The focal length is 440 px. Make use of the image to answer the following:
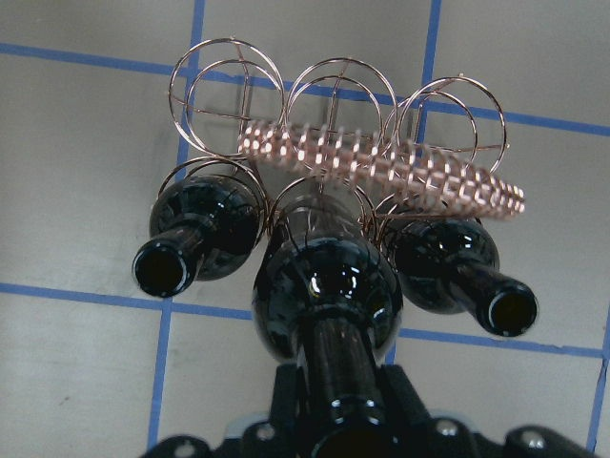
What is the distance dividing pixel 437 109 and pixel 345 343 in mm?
363

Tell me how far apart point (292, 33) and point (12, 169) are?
12.22 inches

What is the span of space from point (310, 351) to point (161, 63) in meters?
0.385

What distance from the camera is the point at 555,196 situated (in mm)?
464

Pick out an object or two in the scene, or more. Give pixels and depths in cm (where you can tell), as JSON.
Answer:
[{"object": "coil handle", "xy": [381, 162]}, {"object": "held bottle", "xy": [324, 297], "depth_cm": 17.6}]

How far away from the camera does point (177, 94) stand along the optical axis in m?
0.441

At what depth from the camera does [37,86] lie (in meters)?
0.434

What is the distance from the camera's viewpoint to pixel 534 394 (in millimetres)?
479

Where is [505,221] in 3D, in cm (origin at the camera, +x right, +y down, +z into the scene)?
(20.5, -0.5, 46.4)

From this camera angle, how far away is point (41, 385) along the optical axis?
45.4cm

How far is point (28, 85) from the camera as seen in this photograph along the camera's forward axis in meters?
0.434

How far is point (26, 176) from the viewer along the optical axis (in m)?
0.440

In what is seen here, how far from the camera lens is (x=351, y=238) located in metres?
0.201

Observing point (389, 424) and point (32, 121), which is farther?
point (32, 121)

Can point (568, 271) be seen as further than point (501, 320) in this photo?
Yes

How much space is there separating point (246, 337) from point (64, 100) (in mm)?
300

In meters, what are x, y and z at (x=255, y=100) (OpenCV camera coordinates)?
(-0.055, -0.126, 0.444)

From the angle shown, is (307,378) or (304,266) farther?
(304,266)
